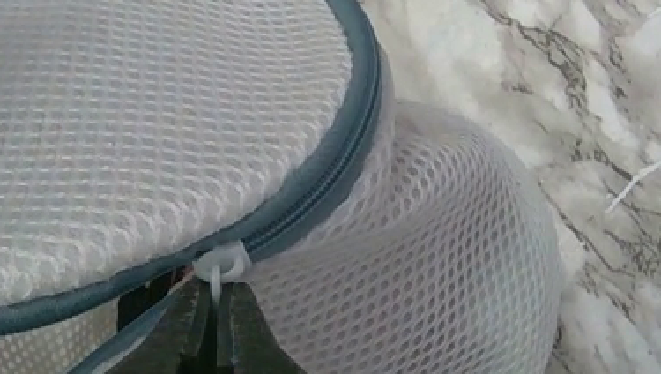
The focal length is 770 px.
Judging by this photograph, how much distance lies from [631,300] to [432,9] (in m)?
0.144

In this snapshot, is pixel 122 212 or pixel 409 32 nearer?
pixel 122 212

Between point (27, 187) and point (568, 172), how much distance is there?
22.8 centimetres

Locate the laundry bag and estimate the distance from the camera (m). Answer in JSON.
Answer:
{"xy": [450, 263], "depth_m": 0.186}

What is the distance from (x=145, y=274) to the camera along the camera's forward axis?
0.430 feet

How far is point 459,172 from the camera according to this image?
0.185 m

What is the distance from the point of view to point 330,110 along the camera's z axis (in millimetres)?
159

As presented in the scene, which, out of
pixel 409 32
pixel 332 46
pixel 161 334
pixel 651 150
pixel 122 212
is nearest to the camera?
pixel 161 334

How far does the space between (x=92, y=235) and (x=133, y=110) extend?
2.9 cm

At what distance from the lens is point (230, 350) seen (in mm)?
102

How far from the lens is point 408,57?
0.338 meters

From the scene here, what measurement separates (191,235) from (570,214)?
20.1cm

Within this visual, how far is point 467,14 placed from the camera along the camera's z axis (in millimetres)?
333

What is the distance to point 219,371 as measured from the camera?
0.325ft

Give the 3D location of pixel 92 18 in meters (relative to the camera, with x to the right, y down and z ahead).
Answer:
(-0.050, -0.035, 0.156)

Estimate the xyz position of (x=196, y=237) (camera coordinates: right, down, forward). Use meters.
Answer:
(-0.024, 0.009, 0.136)

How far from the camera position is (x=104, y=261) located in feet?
0.408

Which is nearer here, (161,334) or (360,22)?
(161,334)
